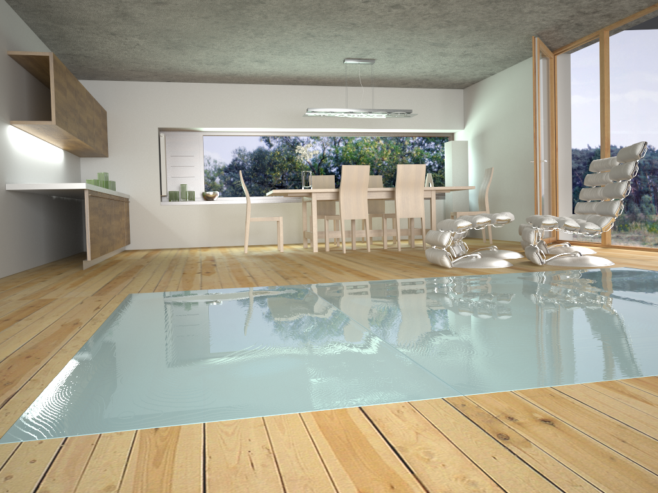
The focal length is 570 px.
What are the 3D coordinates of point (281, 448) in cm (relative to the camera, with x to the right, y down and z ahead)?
(-10, 46, 118)

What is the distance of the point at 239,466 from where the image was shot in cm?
111

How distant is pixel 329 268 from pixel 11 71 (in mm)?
3426

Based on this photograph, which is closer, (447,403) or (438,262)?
(447,403)

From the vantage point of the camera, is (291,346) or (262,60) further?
(262,60)

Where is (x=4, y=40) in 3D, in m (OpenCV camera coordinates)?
(-2.87, -1.67, 5.04)

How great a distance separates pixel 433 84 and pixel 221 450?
8478mm

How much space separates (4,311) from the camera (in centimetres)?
305

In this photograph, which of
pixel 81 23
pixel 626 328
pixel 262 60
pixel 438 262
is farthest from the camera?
pixel 262 60

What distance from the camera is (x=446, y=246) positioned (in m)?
4.53

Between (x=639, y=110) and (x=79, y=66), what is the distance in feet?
21.9

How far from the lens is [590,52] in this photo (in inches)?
769

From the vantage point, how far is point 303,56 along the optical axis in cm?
719

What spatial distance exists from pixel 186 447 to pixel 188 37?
5846mm

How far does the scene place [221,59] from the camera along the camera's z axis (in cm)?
721

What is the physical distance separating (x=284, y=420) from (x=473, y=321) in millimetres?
1327

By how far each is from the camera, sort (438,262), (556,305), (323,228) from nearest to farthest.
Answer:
(556,305) < (438,262) < (323,228)

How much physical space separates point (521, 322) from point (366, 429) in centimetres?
134

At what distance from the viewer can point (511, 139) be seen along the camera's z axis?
8011 mm

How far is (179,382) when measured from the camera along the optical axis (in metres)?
1.67

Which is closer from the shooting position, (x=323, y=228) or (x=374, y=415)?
(x=374, y=415)

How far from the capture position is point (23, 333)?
2.44 m

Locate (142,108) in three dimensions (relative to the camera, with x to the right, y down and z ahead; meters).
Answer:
(-2.72, -1.77, 8.31)
